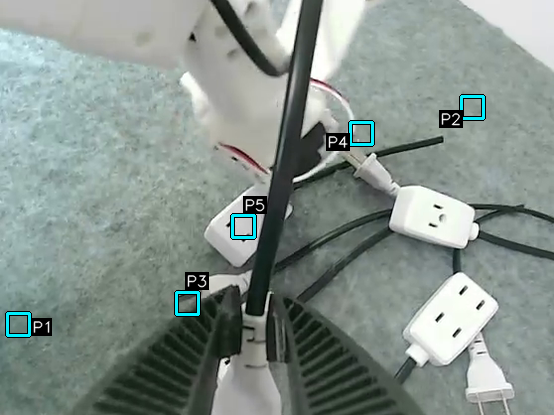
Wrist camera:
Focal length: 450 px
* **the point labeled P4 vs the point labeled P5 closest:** the point labeled P5
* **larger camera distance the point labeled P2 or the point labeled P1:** the point labeled P2
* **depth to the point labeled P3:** 0.248 meters
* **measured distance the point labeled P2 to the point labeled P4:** 0.100 meters
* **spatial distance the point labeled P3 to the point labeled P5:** 0.052 meters
